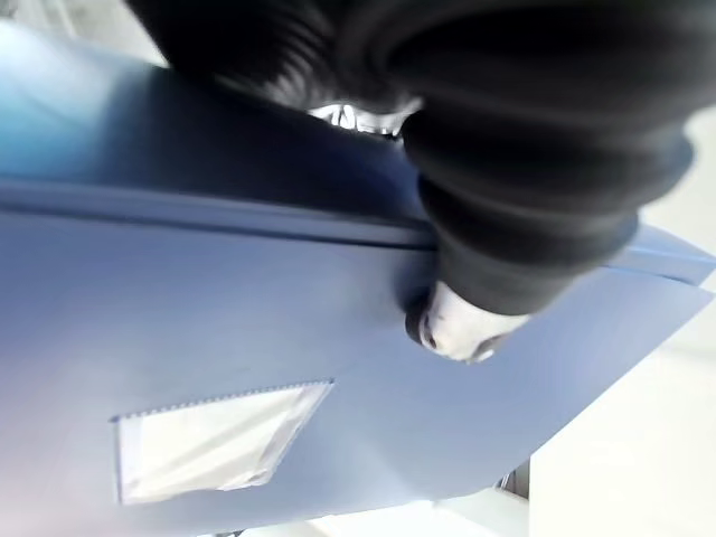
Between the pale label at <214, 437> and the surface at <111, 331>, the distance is 5.1 cm.
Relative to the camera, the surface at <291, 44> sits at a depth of 7.2 cm.
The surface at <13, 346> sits 6.2 cm from the camera.
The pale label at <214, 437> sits 10.1 cm from the camera.
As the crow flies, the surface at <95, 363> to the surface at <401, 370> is 7.7 cm.
